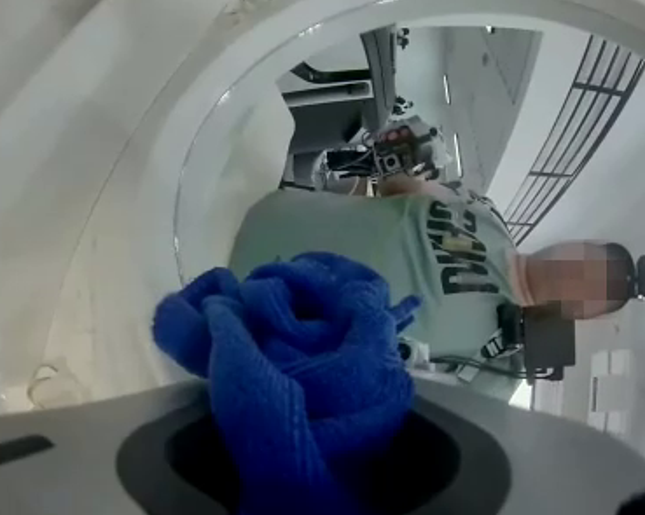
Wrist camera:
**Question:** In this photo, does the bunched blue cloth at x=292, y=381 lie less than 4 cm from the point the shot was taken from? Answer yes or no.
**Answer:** No.

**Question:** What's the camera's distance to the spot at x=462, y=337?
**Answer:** 48.3 cm.

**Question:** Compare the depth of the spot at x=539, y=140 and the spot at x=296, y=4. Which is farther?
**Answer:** The spot at x=539, y=140.

